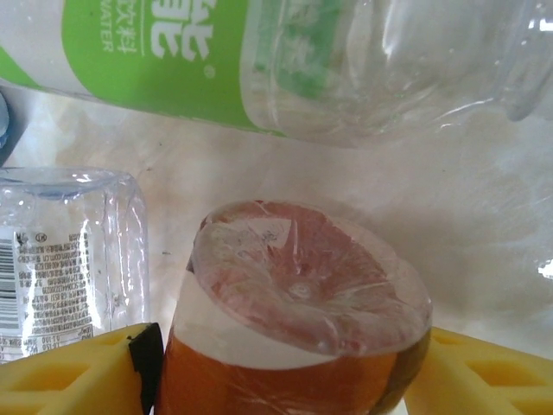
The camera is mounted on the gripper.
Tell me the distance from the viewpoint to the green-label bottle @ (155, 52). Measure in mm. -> around 59 millimeters
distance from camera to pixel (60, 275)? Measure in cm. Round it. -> around 9 centimeters
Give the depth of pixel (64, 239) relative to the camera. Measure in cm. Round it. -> around 9 centimeters
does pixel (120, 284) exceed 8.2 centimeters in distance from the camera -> yes
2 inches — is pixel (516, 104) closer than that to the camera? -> no
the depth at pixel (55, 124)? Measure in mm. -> around 147 millimeters
